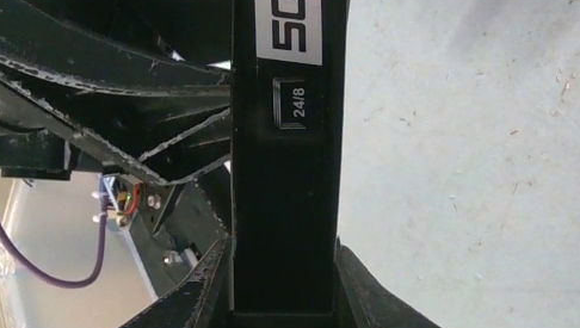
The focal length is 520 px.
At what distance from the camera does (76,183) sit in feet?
2.154

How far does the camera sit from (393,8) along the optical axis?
304mm

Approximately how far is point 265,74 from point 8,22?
0.096m

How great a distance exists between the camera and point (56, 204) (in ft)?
2.322

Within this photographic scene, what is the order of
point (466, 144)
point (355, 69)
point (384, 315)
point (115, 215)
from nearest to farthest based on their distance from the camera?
point (384, 315) → point (466, 144) → point (355, 69) → point (115, 215)

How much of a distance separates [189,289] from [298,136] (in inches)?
1.50

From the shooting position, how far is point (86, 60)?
16.6cm

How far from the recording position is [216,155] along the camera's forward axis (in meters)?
0.218

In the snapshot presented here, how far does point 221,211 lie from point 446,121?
21.1 cm

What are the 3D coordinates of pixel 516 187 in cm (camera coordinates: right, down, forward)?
(10.6, 1.1, 24.1)

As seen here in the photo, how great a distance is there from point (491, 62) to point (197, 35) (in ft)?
0.468

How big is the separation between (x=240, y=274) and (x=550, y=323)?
0.577 ft

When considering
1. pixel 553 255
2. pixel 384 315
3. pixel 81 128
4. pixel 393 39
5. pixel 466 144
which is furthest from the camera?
pixel 393 39

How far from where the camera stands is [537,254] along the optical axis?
0.757ft

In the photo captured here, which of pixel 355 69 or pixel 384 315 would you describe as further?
pixel 355 69

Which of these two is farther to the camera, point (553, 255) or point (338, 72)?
point (553, 255)

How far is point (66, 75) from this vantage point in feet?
0.526

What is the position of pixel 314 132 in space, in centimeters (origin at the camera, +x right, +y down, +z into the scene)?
(0.5, -0.6, 10.7)

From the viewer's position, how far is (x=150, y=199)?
18.89 inches

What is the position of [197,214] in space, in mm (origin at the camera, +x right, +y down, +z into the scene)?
(-79, 43, 441)

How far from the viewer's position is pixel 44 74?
15.8cm

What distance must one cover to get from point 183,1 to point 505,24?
6.04 inches

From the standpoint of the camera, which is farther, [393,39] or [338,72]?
[393,39]
